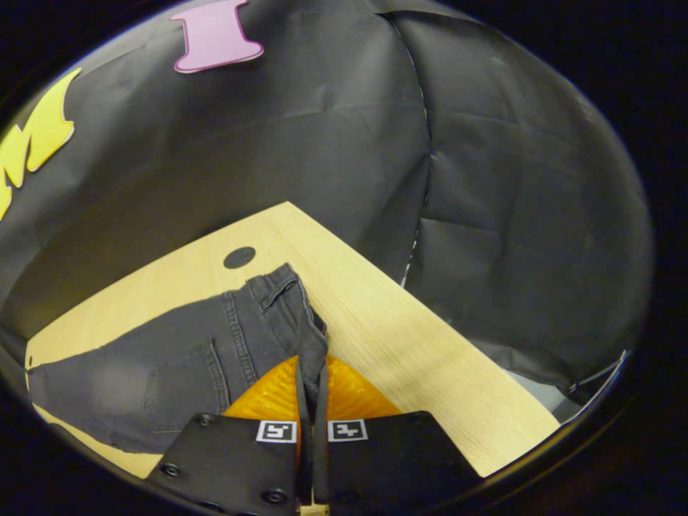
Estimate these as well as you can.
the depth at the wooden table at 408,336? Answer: 17.4 cm.
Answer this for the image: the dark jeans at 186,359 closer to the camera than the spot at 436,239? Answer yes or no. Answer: Yes.
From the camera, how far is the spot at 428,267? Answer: 76.1 cm.
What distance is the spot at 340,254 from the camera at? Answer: 28.4 cm.
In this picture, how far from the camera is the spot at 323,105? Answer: 36.2 cm.
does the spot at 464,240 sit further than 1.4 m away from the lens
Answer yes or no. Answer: No.
